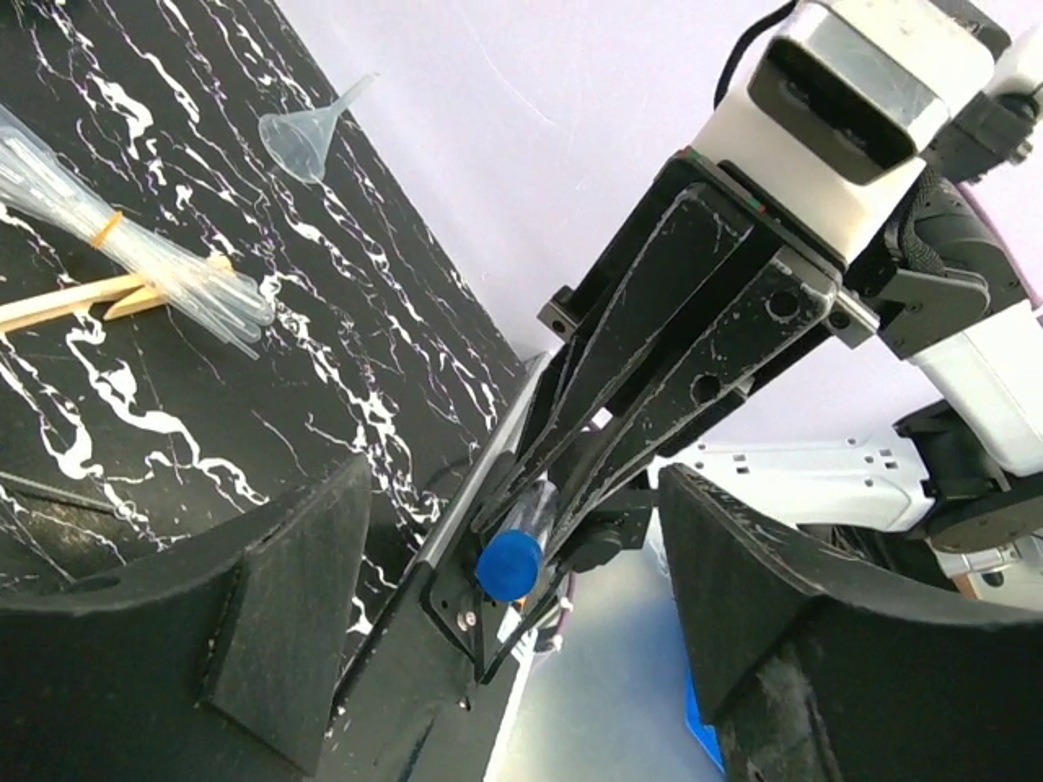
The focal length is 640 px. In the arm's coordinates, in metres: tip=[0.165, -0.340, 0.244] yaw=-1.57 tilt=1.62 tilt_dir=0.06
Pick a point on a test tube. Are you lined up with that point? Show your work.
Test tube: pixel (512, 557)
Going straight down, the gripper lands at: (49, 694)
Offset right in the image: about -0.003 m
Offset up in the image: about -0.023 m (measured in the arm's xy plane; from this camera angle, the point appears above the landing spot)
Image right, in the arm's axes = (cos(yaw), sin(yaw)) = (cos(-1.57), sin(-1.57)) = (0.001, -1.000)
Image up, in the arm's axes = (-sin(yaw), cos(yaw)) = (1.000, 0.001)
Move = offset right * image right + offset up * image up = -0.003 * (0.001, -1.000) + (-0.023) * (1.000, 0.001) = (-0.023, 0.003) m
New position = tip + move = (0.165, -0.340) + (-0.023, 0.003) = (0.142, -0.337) m
Distance to move = sqrt((-0.023)^2 + 0.003^2) = 0.023 m
Lined up (within 0.02 m)? 0.023 >= 0.02, so no
